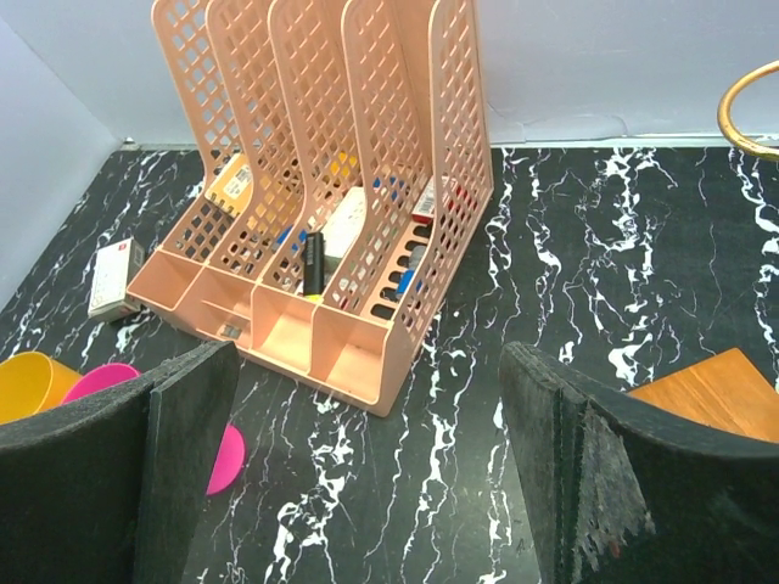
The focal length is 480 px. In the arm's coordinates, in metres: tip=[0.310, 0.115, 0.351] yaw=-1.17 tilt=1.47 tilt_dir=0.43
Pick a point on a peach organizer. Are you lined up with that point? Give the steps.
Peach organizer: pixel (329, 96)
Where the gripper would land if lowered vertically: (478, 516)
Offset right in the image ≈ -0.100 m
Offset up in the image ≈ 0.403 m
Image right, in the arm's axes = (cos(yaw), sin(yaw)) = (cos(-1.17), sin(-1.17)) = (0.390, -0.921)
Image up, in the arm's axes = (-sin(yaw), cos(yaw)) = (0.921, 0.390)
Move = offset right × image right + offset up × image up = -0.100 × (0.390, -0.921) + 0.403 × (0.921, 0.390) = (0.332, 0.249) m
Goal = tip + move = (0.310, 0.115) + (0.332, 0.249) = (0.642, 0.364) m
Distance to move = √(0.332² + 0.249²) = 0.415 m
Lined up (within 0.02 m)? 0.415 ≥ 0.02, so no
